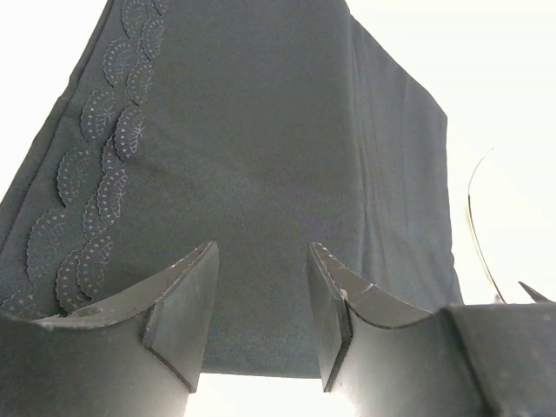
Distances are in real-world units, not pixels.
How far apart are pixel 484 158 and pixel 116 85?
0.622 m

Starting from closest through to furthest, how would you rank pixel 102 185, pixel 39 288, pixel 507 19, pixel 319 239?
pixel 39 288 < pixel 102 185 < pixel 319 239 < pixel 507 19

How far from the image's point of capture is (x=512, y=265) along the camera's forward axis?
593mm

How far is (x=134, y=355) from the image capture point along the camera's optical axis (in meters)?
0.063

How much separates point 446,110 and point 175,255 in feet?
1.646

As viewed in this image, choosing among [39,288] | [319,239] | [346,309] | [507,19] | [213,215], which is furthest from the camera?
[507,19]

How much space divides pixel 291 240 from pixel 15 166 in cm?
16.6

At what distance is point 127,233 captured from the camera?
0.572 feet

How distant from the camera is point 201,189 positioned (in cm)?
21.5

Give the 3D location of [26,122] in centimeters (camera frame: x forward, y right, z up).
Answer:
(16.5, -12.4, 4.4)

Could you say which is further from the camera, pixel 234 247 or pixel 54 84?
pixel 234 247

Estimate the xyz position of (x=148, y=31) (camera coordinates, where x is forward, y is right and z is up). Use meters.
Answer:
(0.217, -0.085, 0.117)

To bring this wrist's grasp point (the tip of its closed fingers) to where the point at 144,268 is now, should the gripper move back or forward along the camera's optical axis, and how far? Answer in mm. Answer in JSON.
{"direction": "forward", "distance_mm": 26}

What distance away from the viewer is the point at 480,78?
59.4 centimetres

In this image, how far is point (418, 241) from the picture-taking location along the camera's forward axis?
389 millimetres

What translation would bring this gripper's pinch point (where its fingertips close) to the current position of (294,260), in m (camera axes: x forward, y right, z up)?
(0.097, 0.016, -0.018)

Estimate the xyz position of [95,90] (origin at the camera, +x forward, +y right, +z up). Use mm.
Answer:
(184, -101, 67)

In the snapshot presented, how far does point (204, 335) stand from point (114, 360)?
76mm

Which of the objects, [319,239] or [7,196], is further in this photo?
[319,239]

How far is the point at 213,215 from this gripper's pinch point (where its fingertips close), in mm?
77

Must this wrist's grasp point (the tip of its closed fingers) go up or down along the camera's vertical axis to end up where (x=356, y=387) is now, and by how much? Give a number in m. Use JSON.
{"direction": "down", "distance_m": 0.020}

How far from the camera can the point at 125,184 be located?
0.598ft

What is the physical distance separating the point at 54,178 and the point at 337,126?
21.4cm

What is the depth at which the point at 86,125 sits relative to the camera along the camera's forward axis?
0.178 metres

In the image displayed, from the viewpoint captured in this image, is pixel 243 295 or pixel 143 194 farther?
pixel 243 295

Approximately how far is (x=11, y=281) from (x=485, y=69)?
68.9cm

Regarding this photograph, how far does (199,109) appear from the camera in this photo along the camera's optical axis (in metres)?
0.230
